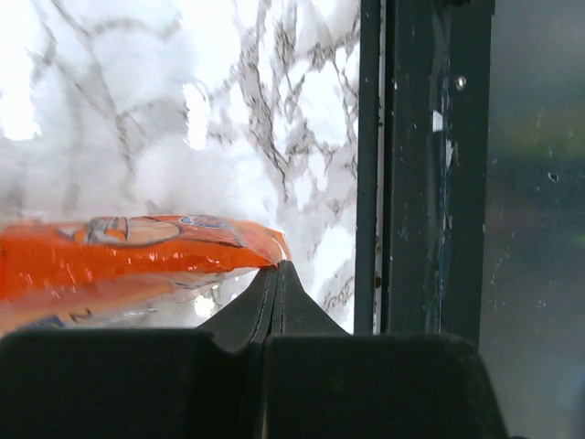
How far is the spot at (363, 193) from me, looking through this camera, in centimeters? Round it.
about 27 cm
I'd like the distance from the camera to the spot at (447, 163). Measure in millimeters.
about 316 mm
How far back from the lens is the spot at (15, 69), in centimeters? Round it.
about 16 cm
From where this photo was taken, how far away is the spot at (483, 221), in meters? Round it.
about 0.35 m
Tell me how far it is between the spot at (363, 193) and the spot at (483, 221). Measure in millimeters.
about 153 mm
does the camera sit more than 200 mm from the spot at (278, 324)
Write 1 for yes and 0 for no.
0
